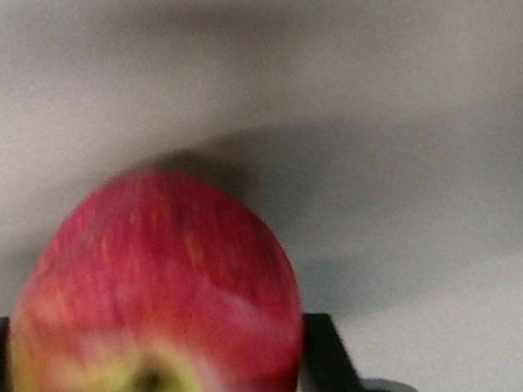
What's the distance from the claw tips to the small red apple at x=153, y=305? Answer in millimeters. No need to be exact. Leave out the unit.
44
